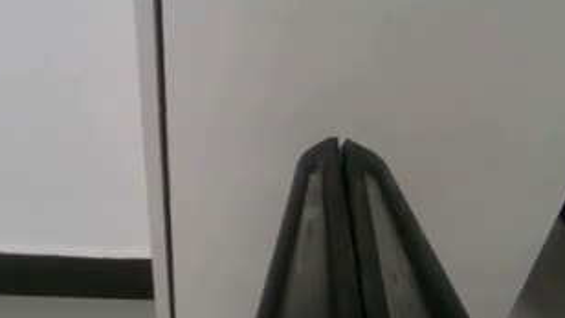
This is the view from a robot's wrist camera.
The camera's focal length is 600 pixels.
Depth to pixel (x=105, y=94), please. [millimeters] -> roughly 603 millimeters
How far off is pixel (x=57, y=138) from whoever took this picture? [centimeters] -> roughly 63.2 centimeters
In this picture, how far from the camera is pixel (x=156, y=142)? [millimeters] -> roughly 299 millimeters
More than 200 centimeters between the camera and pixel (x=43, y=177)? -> nope
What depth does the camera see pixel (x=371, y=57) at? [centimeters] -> roughly 28.6 centimeters
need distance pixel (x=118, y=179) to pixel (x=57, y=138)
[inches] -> roughly 3.0 inches
